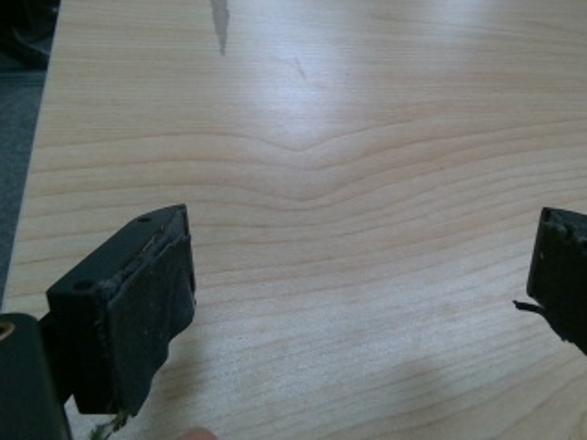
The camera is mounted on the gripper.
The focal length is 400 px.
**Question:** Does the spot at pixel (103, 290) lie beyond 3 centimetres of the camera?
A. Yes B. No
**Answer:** A

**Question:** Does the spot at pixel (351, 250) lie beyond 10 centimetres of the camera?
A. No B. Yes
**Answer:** B

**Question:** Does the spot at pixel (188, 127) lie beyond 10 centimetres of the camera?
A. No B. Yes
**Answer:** B

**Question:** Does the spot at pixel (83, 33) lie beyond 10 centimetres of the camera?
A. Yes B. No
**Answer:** A

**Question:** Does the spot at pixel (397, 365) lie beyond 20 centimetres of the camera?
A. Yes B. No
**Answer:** B

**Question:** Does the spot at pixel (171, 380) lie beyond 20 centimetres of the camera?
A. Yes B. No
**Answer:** B

